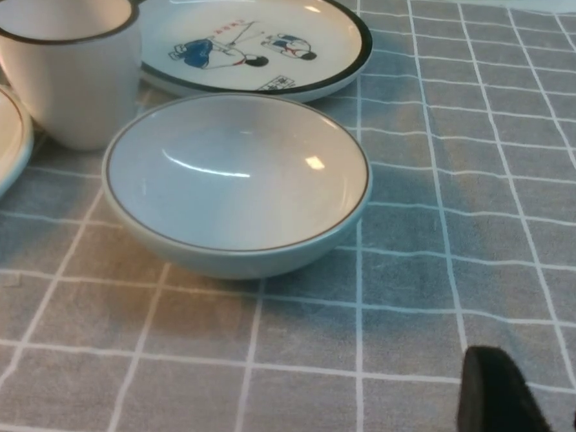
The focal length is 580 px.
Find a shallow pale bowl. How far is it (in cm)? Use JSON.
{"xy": [237, 172], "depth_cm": 33.0}
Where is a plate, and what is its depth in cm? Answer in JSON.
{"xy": [267, 43], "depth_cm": 45.0}
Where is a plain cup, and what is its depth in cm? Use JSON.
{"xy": [66, 79], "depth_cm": 30.2}
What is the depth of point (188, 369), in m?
0.25
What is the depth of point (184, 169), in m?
0.32
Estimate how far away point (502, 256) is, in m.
0.31
